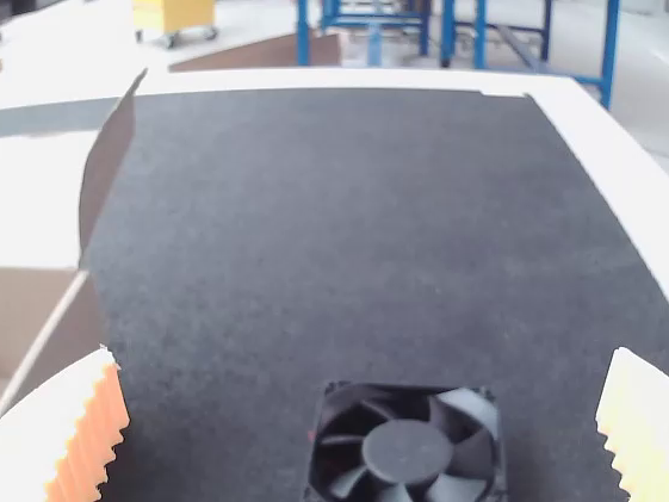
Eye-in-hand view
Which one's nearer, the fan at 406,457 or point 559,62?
fan at 406,457
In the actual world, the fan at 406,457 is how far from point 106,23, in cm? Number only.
695.8
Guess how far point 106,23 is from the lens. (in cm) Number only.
626.5
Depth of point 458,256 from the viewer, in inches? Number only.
20.6
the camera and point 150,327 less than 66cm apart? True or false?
true
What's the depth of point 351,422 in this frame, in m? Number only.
0.327
